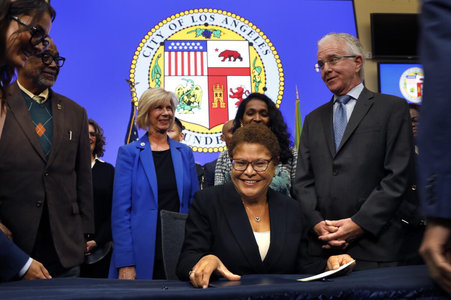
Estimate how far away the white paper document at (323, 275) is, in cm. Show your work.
Edges: (297, 280), (355, 260)
Actual size ≈ 17.6 cm
Size in the image = √((355 - 297)² + (280 - 260)²) = 61 px
Focal length ≈ 470 px
Distance = focal length × actual size / size in the image = 470 × 17.6 / 61 = 135.6 cm
